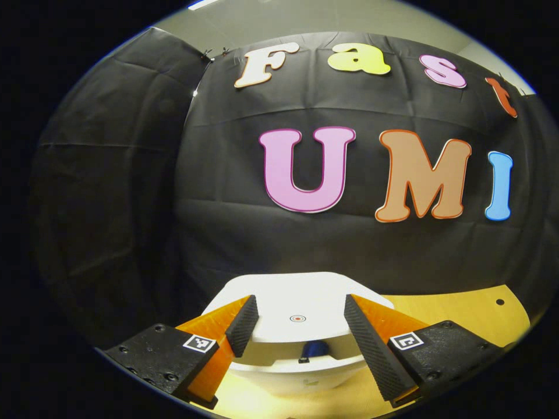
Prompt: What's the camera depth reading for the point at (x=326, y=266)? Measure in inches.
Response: 22.7 inches

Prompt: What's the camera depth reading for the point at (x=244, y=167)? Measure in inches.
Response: 23.9 inches

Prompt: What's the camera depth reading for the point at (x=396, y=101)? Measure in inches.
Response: 15.1 inches

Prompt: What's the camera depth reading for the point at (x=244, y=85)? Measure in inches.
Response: 22.5 inches

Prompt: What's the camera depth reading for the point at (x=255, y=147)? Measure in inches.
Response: 22.8 inches

